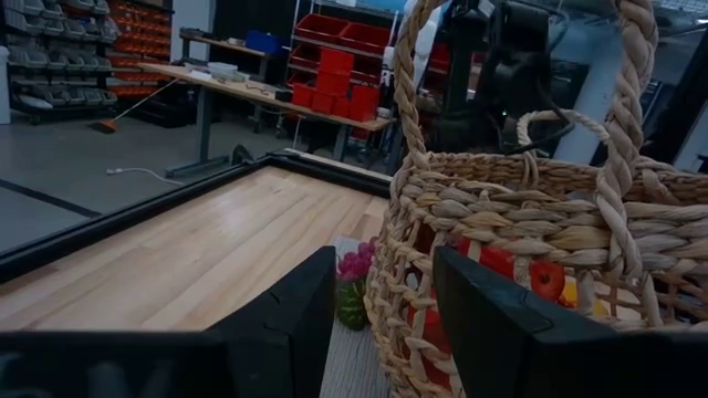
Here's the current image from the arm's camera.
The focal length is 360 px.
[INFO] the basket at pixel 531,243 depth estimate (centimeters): 16.5
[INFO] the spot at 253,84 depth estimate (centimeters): 272.0
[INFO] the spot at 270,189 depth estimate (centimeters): 68.0
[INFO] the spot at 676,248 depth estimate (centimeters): 14.9
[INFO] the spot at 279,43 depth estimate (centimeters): 406.1
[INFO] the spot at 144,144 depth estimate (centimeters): 336.4
